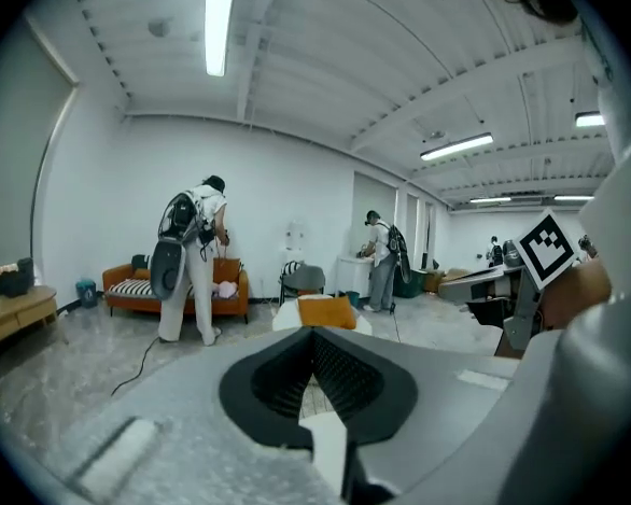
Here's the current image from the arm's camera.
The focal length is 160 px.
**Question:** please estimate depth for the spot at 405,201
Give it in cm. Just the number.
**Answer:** 363

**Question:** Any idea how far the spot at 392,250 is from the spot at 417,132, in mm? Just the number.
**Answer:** 1947

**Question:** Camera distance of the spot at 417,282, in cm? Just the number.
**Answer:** 321

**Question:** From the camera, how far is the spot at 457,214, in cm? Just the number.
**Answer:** 474

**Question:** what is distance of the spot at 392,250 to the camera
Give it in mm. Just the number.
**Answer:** 2239

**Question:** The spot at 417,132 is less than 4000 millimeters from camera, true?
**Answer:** Yes.

